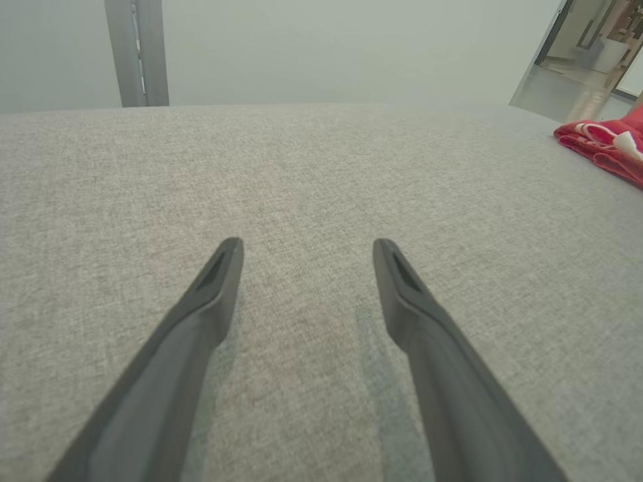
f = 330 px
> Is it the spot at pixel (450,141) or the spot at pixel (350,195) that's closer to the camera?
The spot at pixel (350,195).
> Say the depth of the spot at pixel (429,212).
18.0 cm.
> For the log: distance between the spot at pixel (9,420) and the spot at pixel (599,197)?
34.6 cm.
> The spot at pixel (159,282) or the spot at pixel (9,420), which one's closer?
The spot at pixel (9,420).
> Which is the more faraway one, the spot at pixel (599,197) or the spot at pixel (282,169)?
The spot at pixel (599,197).
